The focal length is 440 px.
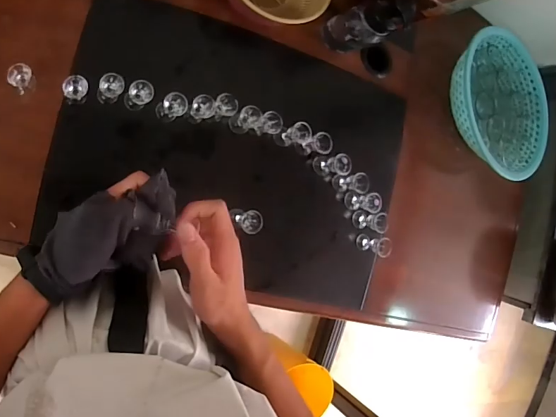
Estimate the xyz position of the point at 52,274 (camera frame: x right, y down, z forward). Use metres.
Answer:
(-0.184, 0.053, 0.320)

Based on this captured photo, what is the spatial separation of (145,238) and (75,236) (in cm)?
6.2

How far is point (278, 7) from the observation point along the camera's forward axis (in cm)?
62.6

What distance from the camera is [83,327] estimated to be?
0.332 m

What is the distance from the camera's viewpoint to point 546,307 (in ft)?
2.957

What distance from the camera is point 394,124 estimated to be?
0.757 meters

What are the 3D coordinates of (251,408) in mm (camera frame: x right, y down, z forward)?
(-16, 162, 329)

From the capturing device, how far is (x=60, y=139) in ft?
1.664

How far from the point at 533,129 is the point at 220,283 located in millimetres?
793

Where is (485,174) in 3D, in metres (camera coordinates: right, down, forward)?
(0.482, -0.086, 0.918)

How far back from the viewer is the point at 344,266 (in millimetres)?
706

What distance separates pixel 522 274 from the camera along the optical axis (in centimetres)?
91.6

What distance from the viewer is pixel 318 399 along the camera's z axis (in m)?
1.199

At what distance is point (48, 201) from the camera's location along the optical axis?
1.667 ft
